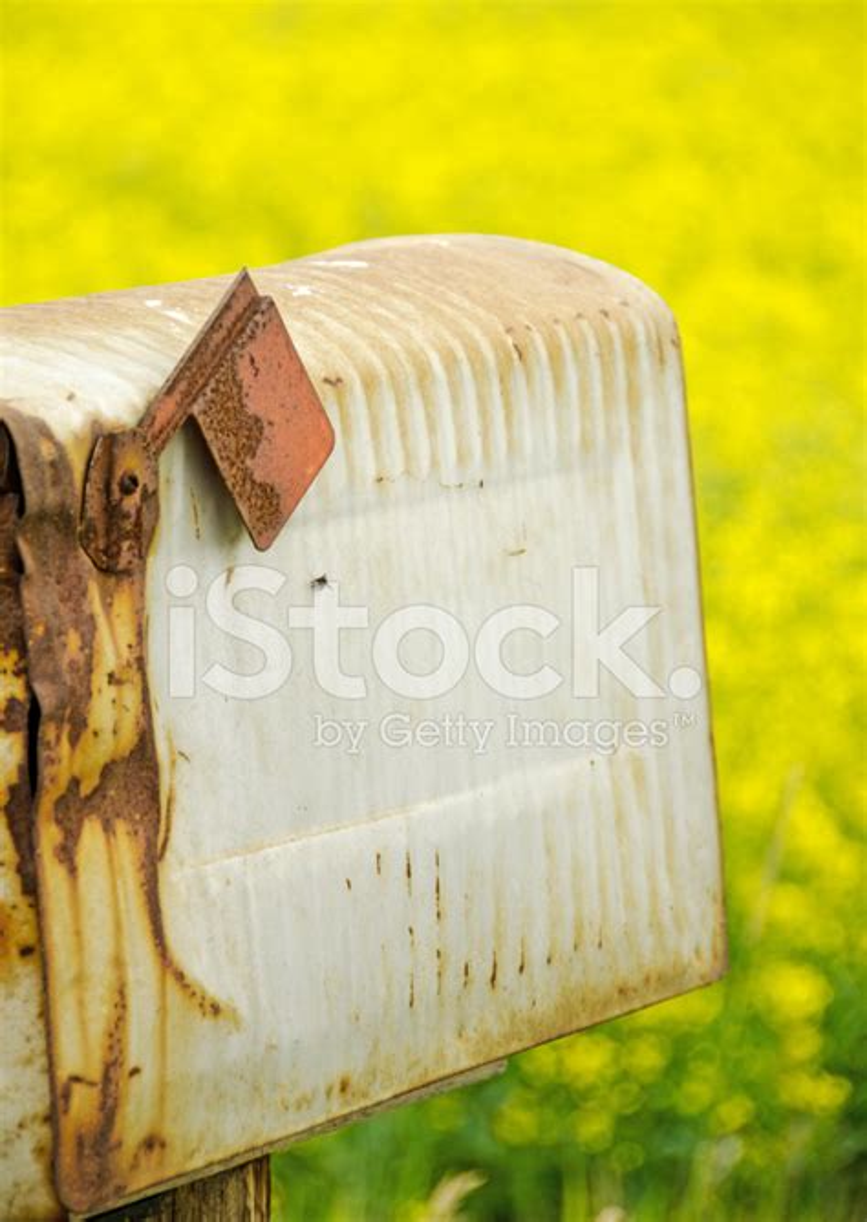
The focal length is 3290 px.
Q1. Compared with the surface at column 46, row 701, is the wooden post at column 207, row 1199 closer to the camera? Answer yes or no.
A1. No

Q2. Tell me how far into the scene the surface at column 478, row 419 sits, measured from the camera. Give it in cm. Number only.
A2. 104.3

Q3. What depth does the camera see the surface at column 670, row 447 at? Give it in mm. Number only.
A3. 1110

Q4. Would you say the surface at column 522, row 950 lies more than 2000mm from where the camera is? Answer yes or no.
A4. No

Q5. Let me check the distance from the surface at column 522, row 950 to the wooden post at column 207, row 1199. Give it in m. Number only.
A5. 0.139

